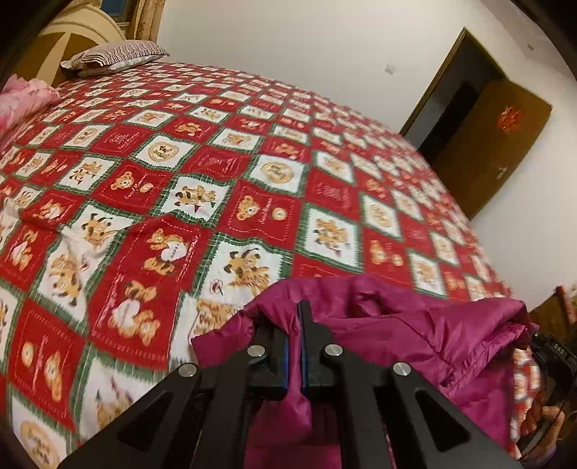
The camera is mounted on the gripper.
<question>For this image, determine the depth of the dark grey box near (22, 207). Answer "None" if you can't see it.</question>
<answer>None</answer>
